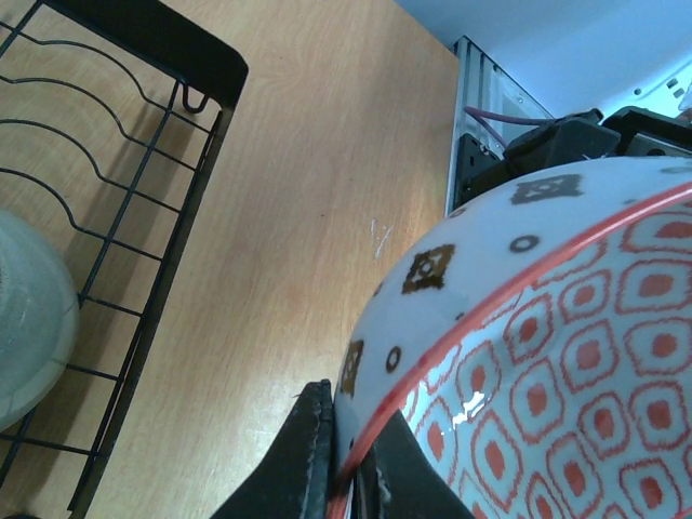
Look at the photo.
Could you estimate how far the pale bowl at (27, 314) is from the camera in meters?
0.164
The pale bowl at (27, 314) and the point at (606, 42): distance in meters?
0.771
Quick one: depth of the point at (495, 155) in meters?
0.559
Out of the point at (507, 242) and the point at (457, 452), which is closer in?
point at (507, 242)
If I drew a straight line from the point at (316, 434) to the point at (495, 155), how long would it be in meters?
0.559
What distance is the point at (210, 309) from the camera at in meters?
0.285
What's the z-distance of the point at (316, 434) from the camera in meters?
0.067
What's the z-distance of the point at (435, 359) from the camera in meters?
0.063
